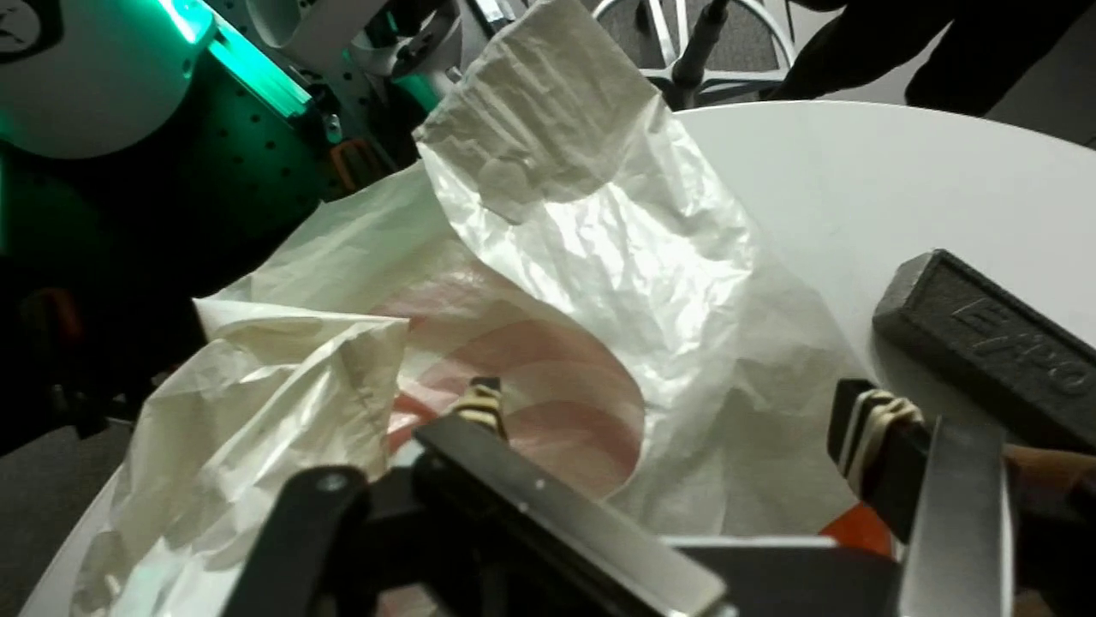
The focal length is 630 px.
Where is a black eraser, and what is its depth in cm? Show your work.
Position in the image: (953, 320)
Edge pixels: (972, 397), (1031, 308)
Apparent span = √((1031 - 972)² + (397 - 308)²) = 107 px
Actual span ≈ 5.4 cm
Depth = focal length · actual span / apparent span = 630 · 5.4 / 107 = 31.8 cm
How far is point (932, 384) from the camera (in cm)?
34.3
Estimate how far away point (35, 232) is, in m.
0.438
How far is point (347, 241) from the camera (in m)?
0.312
